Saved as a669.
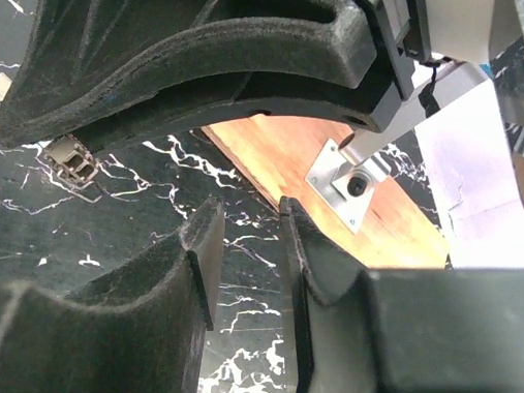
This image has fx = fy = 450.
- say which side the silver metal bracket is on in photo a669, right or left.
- left
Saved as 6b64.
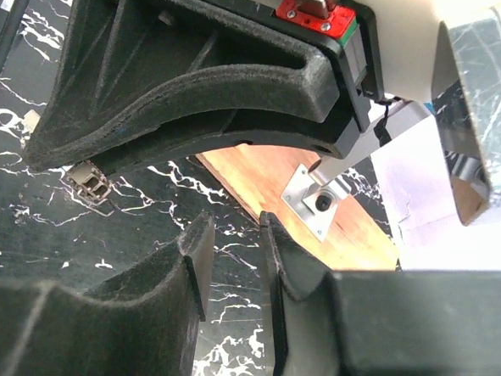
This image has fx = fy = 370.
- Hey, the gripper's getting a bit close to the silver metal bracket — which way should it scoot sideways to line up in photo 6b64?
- left
